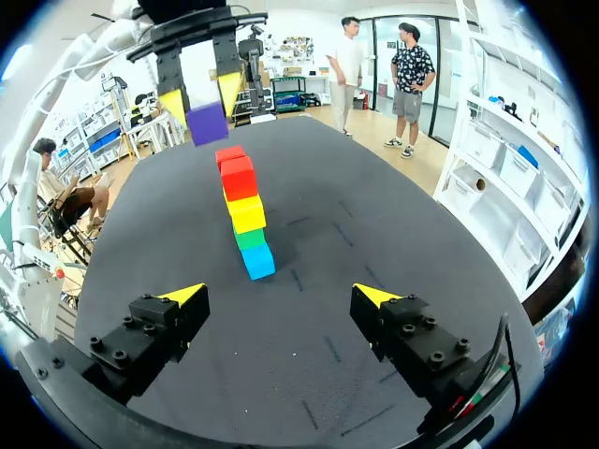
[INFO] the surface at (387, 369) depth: 12.8 centimetres
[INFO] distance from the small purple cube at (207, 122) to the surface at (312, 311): 20.1 centimetres
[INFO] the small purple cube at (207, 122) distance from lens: 13.8 centimetres
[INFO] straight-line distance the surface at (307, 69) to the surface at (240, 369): 470.6 centimetres
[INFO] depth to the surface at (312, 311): 18.6 centimetres
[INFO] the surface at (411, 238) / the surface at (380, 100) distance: 443.9 centimetres
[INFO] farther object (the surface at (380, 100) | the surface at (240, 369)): The surface at (380, 100)
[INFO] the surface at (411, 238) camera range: 23.8 centimetres
